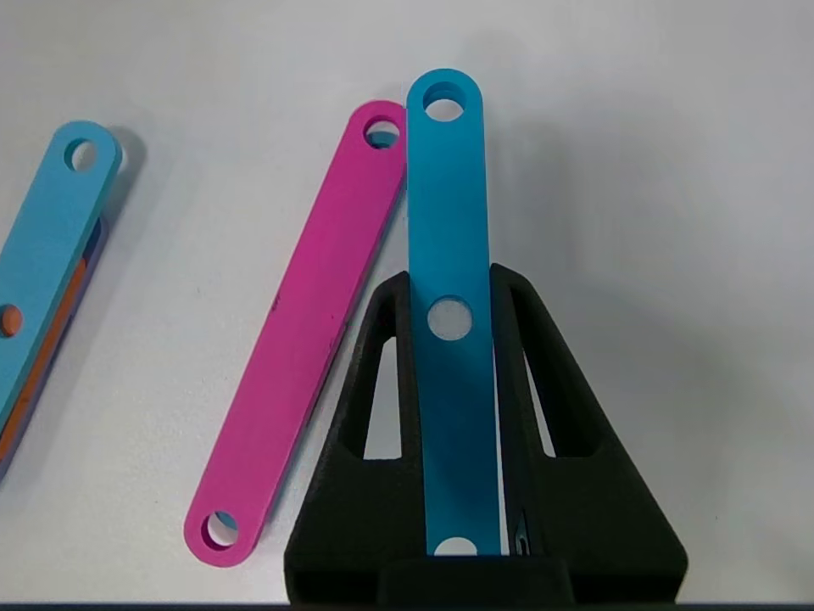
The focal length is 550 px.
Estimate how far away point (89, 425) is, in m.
0.16
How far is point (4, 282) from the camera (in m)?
0.15
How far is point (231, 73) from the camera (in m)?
0.17
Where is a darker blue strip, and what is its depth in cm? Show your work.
Pixel: (450, 255)
Endpoints: (439, 69), (464, 536)
Size in pixels = sqrt((464 - 439)^2 + (536 - 69)^2) = 468 px
Physical size ≈ 10.6 cm
Distance from the camera = focal length * physical size / size in pixels = 550 * 10.6 / 468 = 12.5 cm
